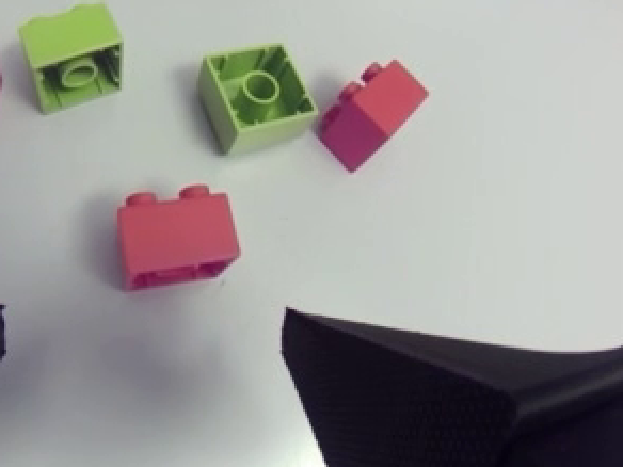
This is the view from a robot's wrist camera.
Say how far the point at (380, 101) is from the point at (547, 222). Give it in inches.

Around 5 in.

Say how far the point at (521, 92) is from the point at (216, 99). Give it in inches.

Around 7 in.

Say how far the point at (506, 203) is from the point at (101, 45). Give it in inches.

Around 7 in.

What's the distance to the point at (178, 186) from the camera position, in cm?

Around 16 cm.

